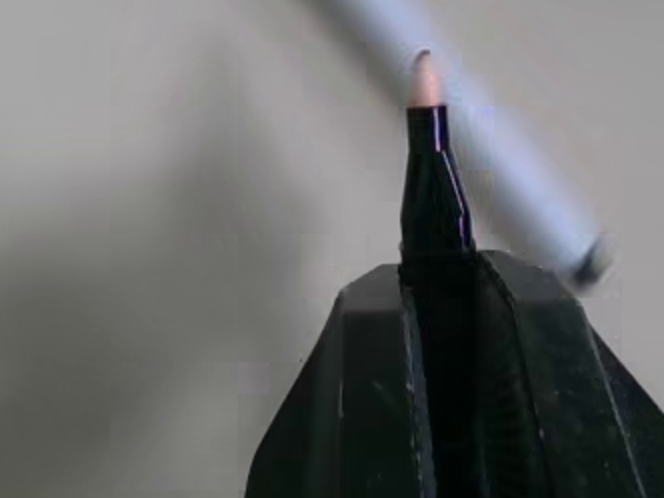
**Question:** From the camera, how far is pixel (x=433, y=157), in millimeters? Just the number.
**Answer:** 93

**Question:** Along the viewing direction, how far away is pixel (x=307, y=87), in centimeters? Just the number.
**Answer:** 12.5

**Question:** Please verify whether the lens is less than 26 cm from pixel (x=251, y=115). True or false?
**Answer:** true

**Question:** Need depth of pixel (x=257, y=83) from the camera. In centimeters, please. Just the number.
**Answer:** 12.4

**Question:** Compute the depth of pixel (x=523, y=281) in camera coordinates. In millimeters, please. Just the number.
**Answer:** 83

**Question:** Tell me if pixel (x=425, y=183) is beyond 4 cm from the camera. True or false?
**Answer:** true

